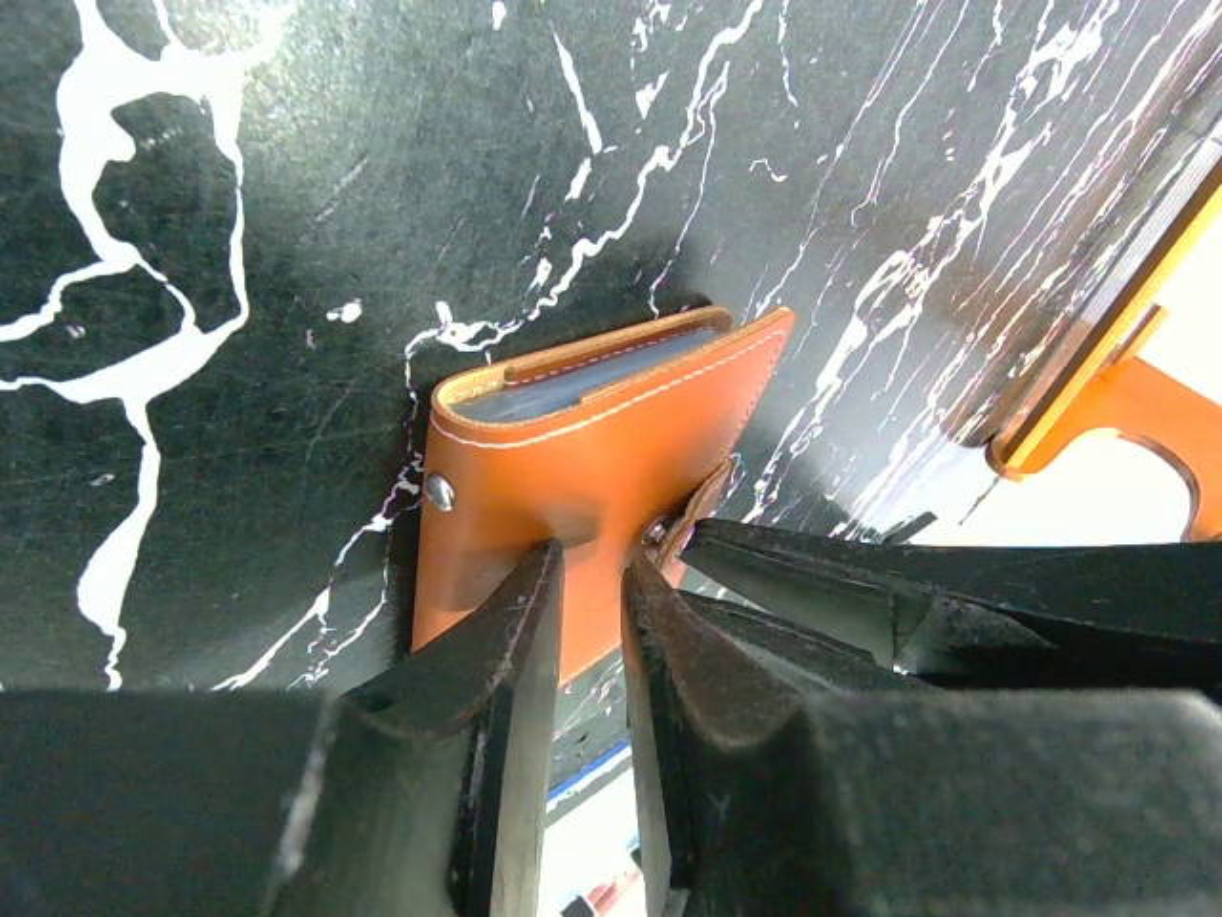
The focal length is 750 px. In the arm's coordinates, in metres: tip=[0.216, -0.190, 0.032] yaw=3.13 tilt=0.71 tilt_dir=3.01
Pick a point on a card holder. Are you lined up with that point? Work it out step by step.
Card holder: pixel (583, 444)
Spot straight below the gripper: (579, 549)
Gap right in the picture ≈ 0.001 m
Gap up in the picture ≈ 0.035 m
Picture right, in the arm's axes = (cos(yaw), sin(yaw)) = (cos(3.13), sin(3.13)) = (-1.000, 0.012)
Picture up, in the arm's axes = (-sin(yaw), cos(yaw)) = (-0.012, -1.000)
Move = gap right × picture right + gap up × picture up = 0.001 × (-1.000, 0.012) + 0.035 × (-0.012, -1.000) = (-0.001, -0.035) m
New position = tip + move = (0.216, -0.190) + (-0.001, -0.035) = (0.215, -0.225) m
Length of the move = √((-0.001)² + (-0.035)²) = 0.035 m
Lined up (within 0.02 m)? 0.035 ≥ 0.02, so no
